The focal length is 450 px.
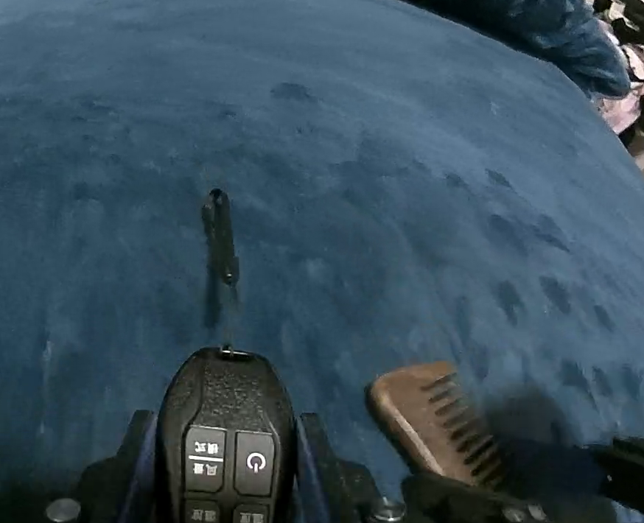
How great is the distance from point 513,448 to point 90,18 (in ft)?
1.312

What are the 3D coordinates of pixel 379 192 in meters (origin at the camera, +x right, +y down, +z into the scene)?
(0.034, -0.040, 0.259)

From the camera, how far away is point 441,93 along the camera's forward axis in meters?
0.393

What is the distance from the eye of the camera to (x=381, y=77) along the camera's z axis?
0.365 metres

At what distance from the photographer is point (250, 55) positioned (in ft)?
1.031

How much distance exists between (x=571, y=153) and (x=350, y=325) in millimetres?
403

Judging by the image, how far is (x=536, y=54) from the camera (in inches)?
26.50

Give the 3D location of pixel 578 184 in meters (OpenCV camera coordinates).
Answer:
(0.261, -0.082, 0.400)

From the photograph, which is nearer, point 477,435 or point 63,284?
point 63,284

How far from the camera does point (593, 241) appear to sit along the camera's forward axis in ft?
1.104

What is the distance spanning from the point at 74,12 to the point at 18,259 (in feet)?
0.846

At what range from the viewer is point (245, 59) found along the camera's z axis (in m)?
0.307

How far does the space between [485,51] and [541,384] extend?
20.32 inches

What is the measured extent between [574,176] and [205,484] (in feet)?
1.464

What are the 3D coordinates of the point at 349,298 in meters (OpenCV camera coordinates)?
(0.013, 0.016, 0.203)

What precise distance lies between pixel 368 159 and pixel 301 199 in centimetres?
6.7

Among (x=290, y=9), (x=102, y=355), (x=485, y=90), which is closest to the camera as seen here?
(x=102, y=355)

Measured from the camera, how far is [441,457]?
0.157m

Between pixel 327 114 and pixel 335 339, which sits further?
pixel 327 114

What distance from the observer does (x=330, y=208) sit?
0.235 m

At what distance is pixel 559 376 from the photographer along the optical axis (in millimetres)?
224

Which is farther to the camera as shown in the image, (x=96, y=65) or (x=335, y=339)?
(x=96, y=65)

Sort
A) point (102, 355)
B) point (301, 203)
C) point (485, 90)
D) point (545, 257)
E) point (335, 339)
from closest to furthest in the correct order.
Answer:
point (102, 355) < point (335, 339) < point (301, 203) < point (545, 257) < point (485, 90)
